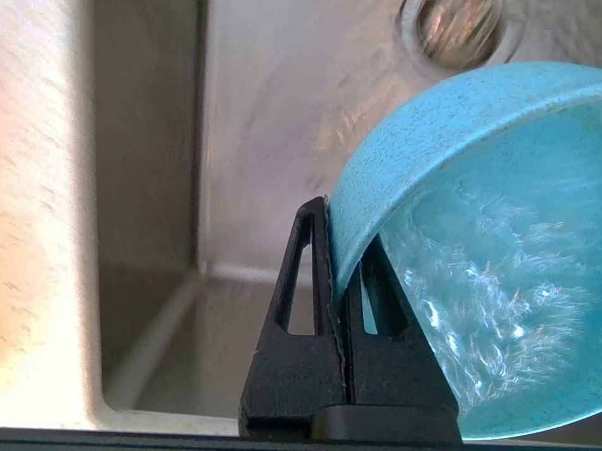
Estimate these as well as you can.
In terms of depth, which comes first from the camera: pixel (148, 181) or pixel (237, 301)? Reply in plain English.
Pixel (148, 181) sits closer.
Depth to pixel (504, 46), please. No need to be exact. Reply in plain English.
Roughly 0.39 metres from the viewpoint.
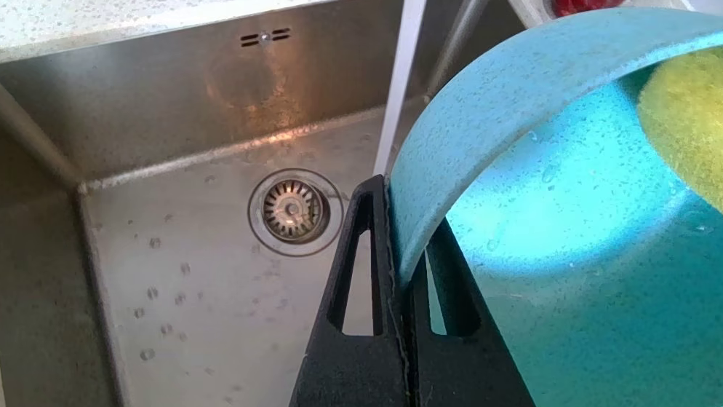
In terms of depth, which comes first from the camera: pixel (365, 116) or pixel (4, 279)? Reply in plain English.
Pixel (4, 279) sits closer.
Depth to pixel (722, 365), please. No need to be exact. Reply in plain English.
Roughly 0.12 metres from the viewpoint.
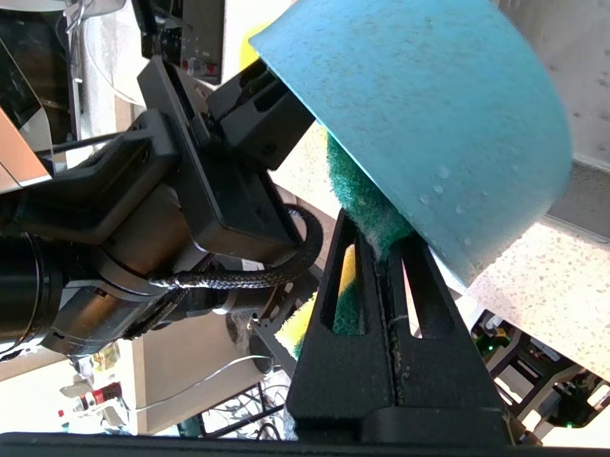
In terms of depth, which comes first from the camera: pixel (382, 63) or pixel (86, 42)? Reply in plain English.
Pixel (382, 63) sits closer.
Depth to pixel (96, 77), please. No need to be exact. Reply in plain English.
Roughly 1.16 metres from the viewpoint.
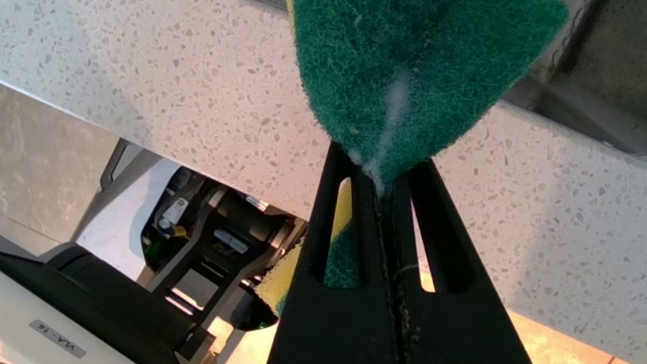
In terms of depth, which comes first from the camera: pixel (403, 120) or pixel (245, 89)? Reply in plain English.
Pixel (403, 120) sits closer.
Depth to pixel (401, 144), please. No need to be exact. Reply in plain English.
Roughly 0.10 metres from the viewpoint.
